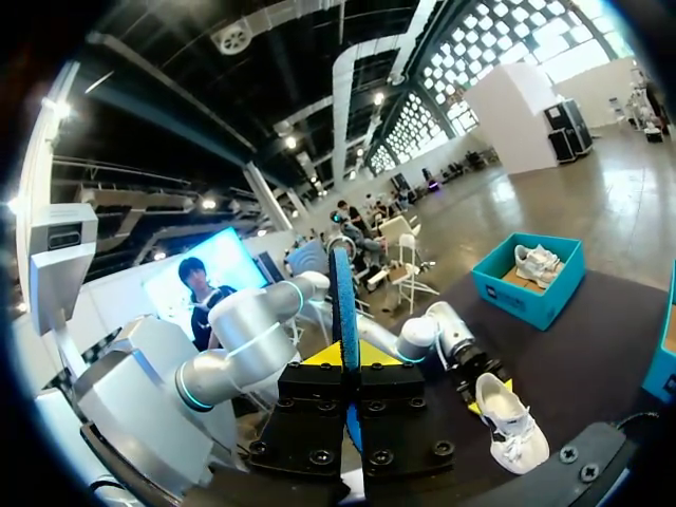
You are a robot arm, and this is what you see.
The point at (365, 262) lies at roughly 412.7 cm from the camera.
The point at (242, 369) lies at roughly 32.0 cm from the camera.
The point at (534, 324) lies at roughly 49.5 cm from the camera.
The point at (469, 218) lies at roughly 410.2 cm from the camera.
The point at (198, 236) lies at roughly 576.9 cm from the camera.
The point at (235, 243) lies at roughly 182.5 cm from the camera.
